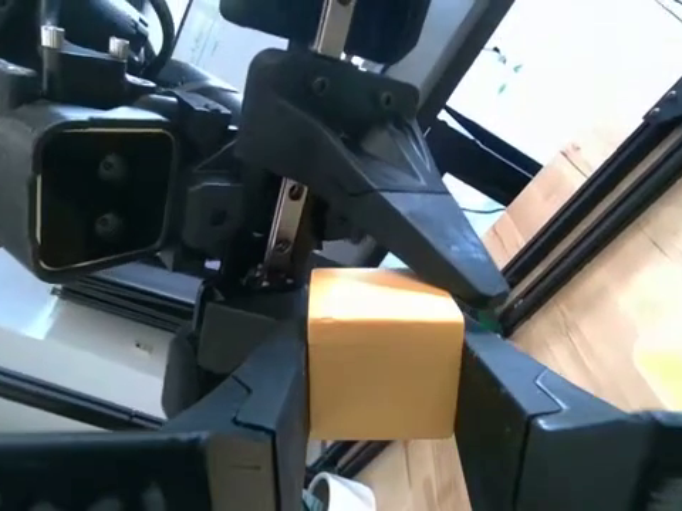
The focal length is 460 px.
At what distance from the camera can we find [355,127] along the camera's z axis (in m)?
0.150

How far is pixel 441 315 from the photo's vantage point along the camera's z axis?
0.092 metres

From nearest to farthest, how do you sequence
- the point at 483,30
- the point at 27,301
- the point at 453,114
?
the point at 483,30, the point at 453,114, the point at 27,301

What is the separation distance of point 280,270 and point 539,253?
0.452m

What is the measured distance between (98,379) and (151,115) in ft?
8.042

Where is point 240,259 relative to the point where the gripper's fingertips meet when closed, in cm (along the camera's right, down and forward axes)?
(-4.5, -1.8, 6.0)

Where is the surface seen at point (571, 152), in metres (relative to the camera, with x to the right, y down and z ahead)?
(0.290, -0.130, 0.586)

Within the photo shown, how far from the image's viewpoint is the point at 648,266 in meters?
0.439

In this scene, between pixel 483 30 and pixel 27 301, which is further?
pixel 27 301

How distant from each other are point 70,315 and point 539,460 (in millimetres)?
2997

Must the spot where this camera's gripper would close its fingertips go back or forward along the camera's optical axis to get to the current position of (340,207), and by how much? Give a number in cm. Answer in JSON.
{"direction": "forward", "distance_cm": 2.6}

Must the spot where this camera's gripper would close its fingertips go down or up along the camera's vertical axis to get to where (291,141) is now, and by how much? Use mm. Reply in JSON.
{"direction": "up", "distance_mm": 54}

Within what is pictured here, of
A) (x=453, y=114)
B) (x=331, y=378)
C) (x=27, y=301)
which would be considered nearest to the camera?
(x=331, y=378)

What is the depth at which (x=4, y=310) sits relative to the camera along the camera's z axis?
2410 mm

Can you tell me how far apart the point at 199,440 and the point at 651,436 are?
0.041m

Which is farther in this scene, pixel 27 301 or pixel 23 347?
pixel 27 301

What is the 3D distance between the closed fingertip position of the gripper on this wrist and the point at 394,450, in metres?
0.625

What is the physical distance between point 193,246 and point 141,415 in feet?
1.945

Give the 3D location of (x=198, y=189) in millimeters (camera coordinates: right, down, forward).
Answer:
(-48, -22, 155)

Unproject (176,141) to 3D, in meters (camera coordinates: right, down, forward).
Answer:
(-0.055, -0.039, 0.154)

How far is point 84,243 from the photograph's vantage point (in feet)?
0.466

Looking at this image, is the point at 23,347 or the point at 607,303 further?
the point at 23,347

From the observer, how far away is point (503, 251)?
2.056 ft

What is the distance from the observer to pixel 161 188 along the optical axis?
15.5 cm

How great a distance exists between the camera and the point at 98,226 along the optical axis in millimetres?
143

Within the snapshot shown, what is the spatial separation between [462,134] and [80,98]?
790 mm

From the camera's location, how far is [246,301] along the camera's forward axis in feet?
0.551
